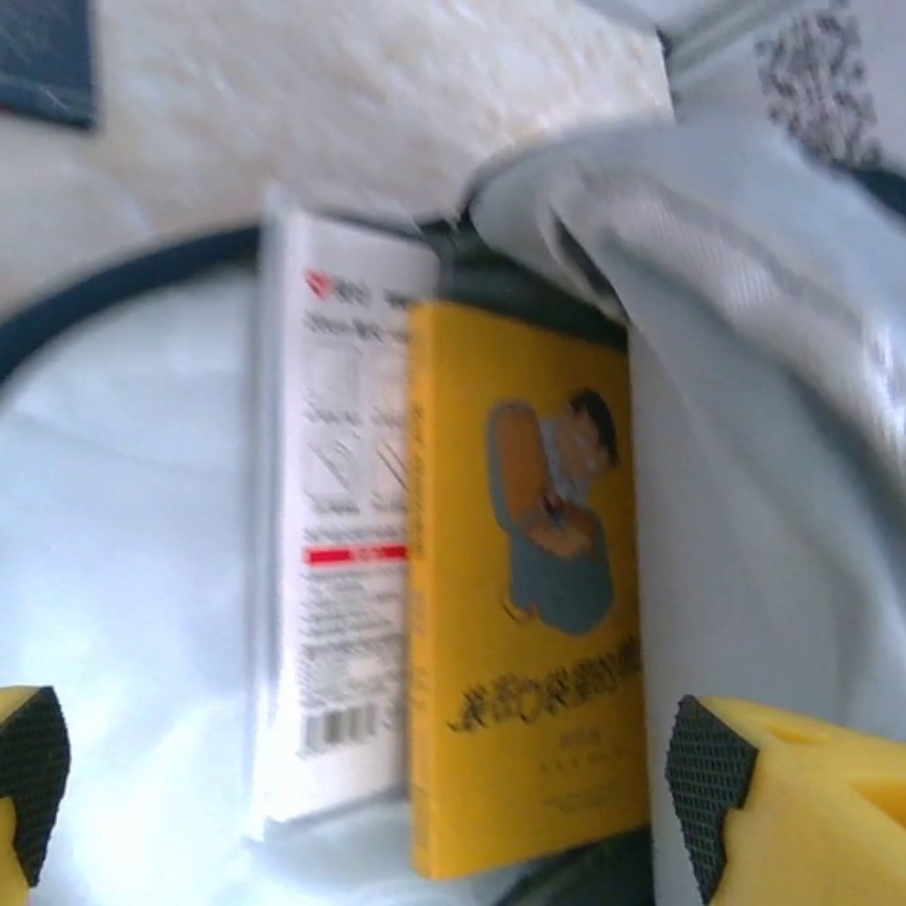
- If my eyes are on the yellow book seen at (527,586) and I'm where the camera is, should I glance left or right to spot the white book seen at (329,548)?
- Left
- A person stands opposite the camera, facing it. Is 'reach left from the yellow book seen at (527,586)' the right advice for getting the white book seen at (329,548)?
- No
